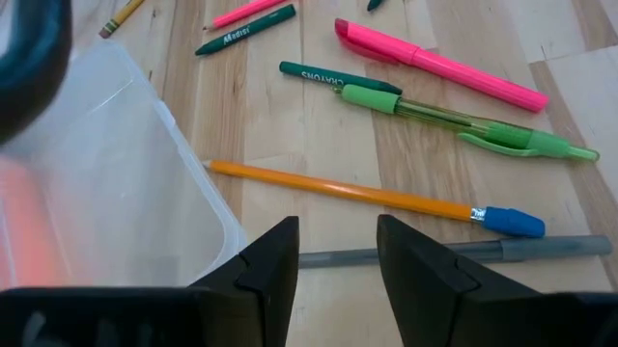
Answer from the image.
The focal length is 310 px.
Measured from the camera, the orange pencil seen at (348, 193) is 175 mm away.
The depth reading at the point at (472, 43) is 190 mm.
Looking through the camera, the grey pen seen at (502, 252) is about 143 mm away.
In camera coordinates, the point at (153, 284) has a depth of 192 mm.
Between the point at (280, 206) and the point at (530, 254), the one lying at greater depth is the point at (280, 206).
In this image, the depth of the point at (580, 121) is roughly 158 mm.
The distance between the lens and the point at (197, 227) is 198 mm.
